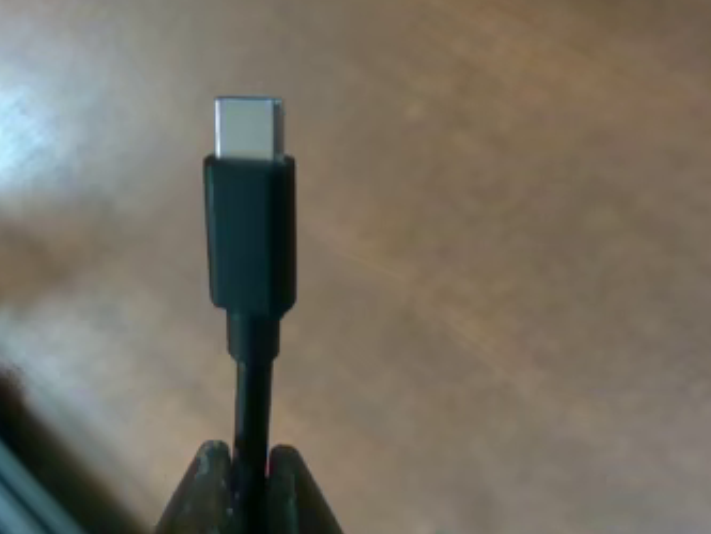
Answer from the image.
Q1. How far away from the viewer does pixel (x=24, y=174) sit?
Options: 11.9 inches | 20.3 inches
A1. 11.9 inches

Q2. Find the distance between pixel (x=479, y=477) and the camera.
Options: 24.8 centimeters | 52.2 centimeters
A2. 24.8 centimeters

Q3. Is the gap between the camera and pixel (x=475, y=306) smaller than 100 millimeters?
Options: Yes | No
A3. No

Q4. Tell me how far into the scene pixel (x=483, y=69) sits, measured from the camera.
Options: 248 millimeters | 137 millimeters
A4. 248 millimeters

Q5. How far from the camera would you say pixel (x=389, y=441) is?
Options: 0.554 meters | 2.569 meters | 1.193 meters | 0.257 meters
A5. 0.257 meters

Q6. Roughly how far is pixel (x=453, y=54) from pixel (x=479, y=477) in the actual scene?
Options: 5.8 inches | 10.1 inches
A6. 5.8 inches

